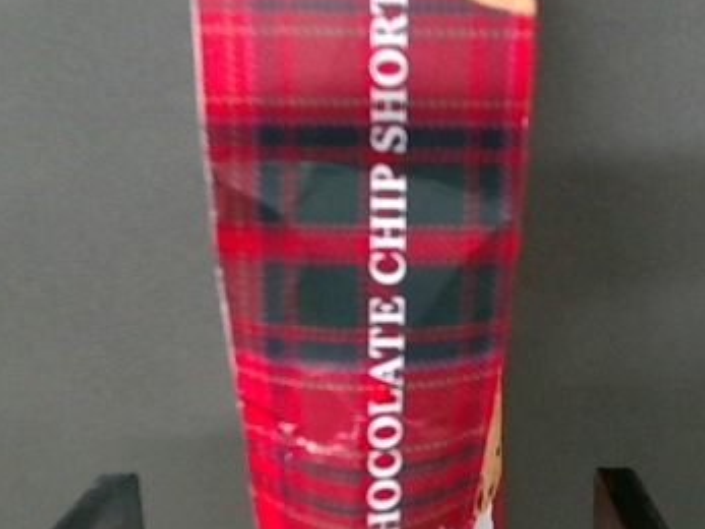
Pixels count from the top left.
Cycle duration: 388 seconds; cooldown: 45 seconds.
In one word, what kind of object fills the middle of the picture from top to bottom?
Package
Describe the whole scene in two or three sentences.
A red tartan package with white lettering reading down its length, including the words "chocolate chip", is in front of a plain grey surface. Two dark gripper tips poke in at the bottom left and bottom right.
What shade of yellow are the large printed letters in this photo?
They're white, not yellow.
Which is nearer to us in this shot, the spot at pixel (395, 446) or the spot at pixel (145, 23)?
the spot at pixel (395, 446)
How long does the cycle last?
The cycle lasts 388 seconds.
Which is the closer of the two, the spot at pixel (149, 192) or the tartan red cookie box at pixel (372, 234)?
the tartan red cookie box at pixel (372, 234)
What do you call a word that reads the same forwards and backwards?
A palindrome
